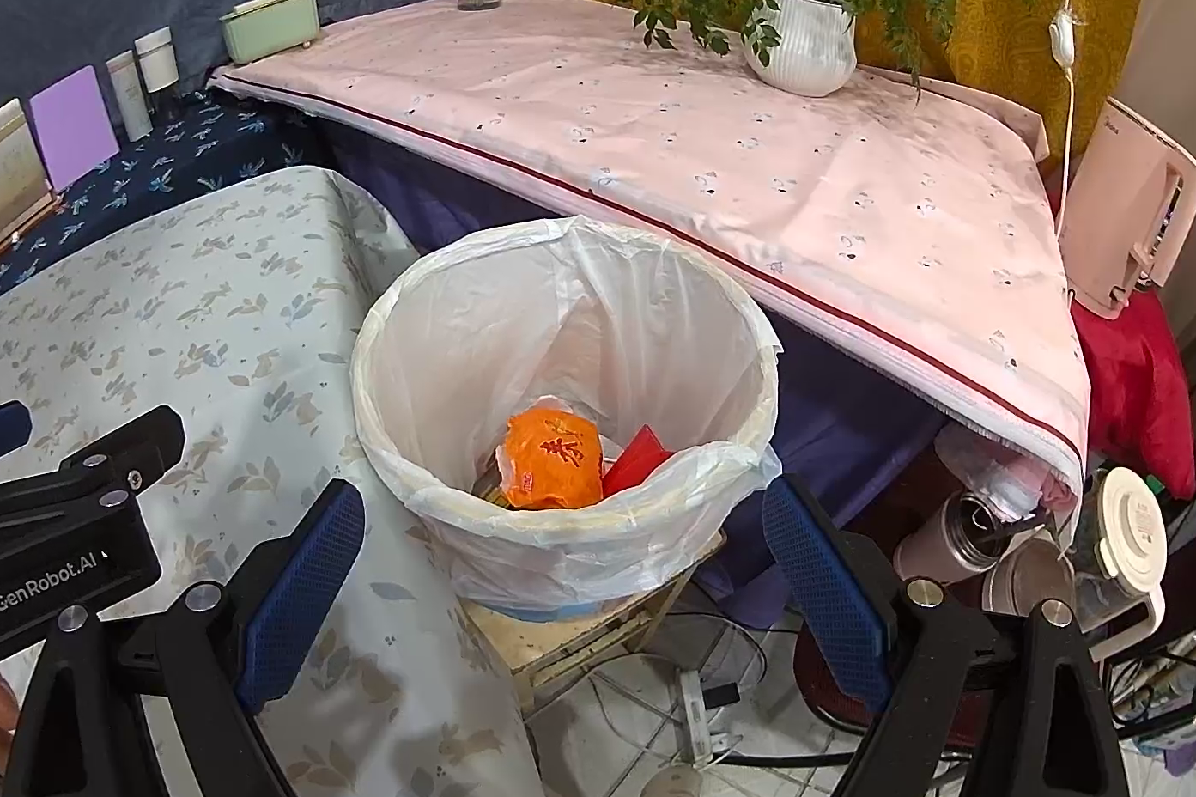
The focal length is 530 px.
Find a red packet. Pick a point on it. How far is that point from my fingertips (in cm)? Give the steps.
Where the fingertips would meet: at (571, 488), depth ≈ 12.9 cm
Red packet: at (636, 460), depth ≈ 37.3 cm
Ahead = object depth - fingertip depth = 37.3 - 12.9 = 24.4 cm
Right of the fingertips ≈ 4.9 cm
Down from the fingertips ≈ 4.9 cm
Straight-line distance = √(ahead² + right² + down²) = √(24.4² + 4.9² + 4.9²) = 25.4 cm
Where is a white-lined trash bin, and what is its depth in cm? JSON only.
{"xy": [563, 383], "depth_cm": 48.3}
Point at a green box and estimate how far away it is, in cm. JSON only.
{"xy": [271, 22], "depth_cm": 75.1}
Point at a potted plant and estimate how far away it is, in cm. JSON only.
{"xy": [799, 39], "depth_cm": 54.1}
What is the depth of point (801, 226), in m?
0.359
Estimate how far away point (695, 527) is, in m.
0.252
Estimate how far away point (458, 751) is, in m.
0.161
